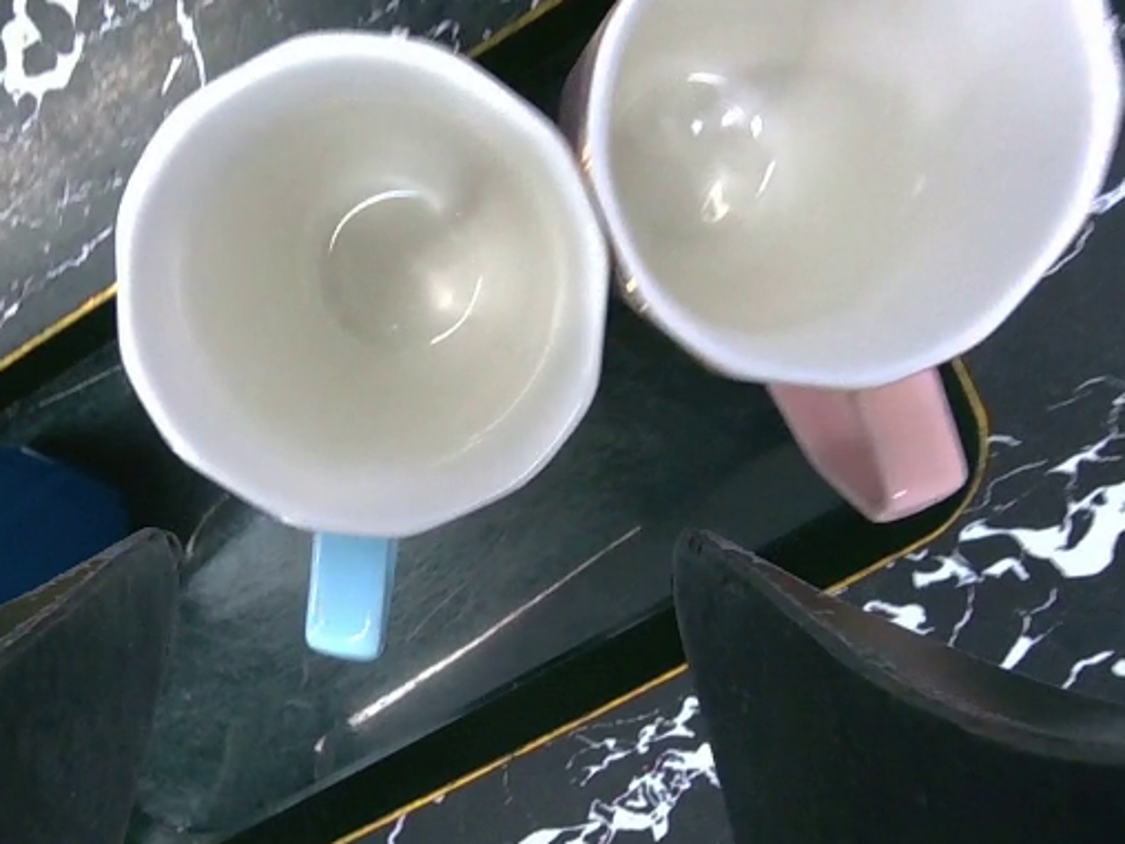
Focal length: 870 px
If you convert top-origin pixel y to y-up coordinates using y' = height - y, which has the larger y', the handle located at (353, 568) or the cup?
the cup
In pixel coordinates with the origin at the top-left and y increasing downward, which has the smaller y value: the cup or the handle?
the cup
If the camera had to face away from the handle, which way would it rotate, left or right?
right
